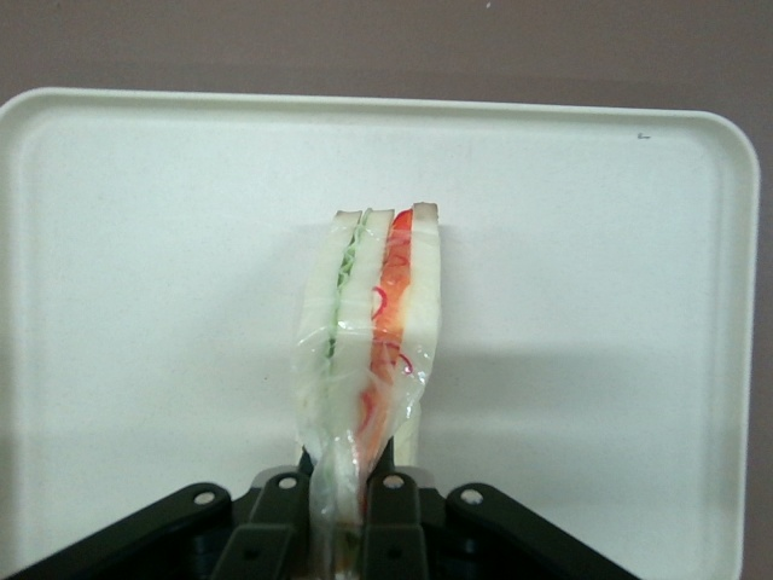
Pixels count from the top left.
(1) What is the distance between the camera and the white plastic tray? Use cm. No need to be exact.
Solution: 23
